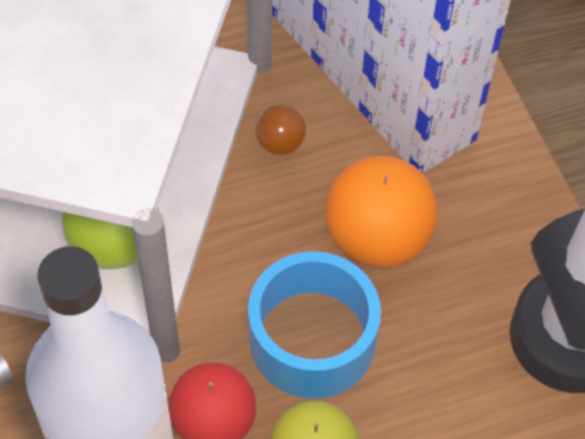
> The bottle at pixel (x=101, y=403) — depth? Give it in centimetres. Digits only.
70.6
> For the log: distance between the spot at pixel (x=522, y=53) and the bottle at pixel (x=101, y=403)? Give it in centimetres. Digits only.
142.7
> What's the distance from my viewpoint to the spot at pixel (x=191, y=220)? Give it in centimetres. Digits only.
99.2
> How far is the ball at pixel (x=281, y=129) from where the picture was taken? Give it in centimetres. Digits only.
100.6
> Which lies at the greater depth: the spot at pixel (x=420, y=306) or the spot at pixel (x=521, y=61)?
spot at pixel (x=521, y=61)
